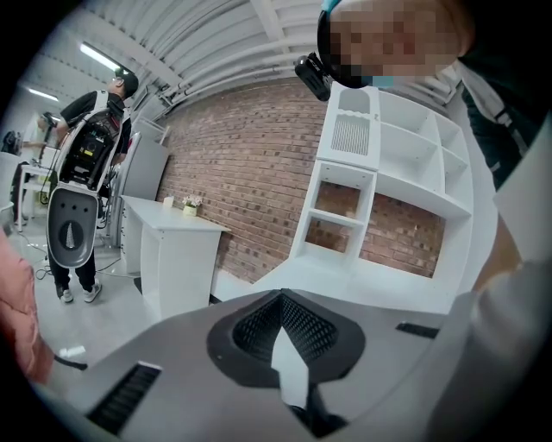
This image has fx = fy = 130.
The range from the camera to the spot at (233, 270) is 105 centimeters.
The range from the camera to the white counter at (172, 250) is 60 centimeters.
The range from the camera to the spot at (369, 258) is 74 centimeters.
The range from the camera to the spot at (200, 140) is 134 centimeters.
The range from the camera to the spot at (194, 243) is 74 centimeters.
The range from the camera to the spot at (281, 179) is 96 centimeters.
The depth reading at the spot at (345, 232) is 80 centimeters.
